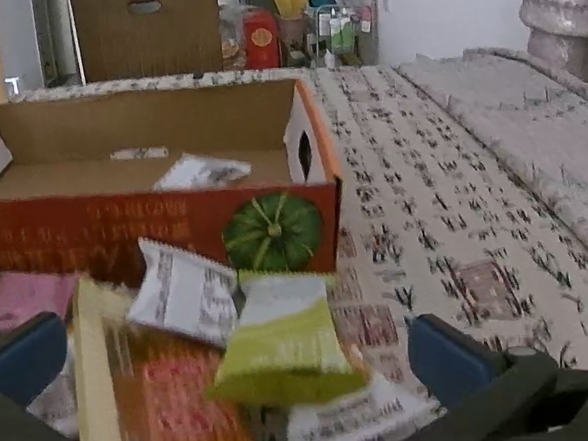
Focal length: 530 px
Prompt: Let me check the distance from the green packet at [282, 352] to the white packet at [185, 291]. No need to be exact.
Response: 82 mm.

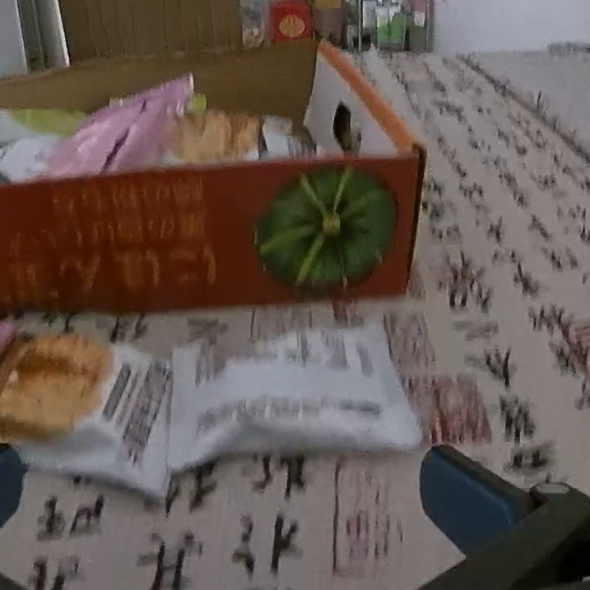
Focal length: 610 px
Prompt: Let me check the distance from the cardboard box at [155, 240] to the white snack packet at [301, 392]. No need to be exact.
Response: 87 mm.

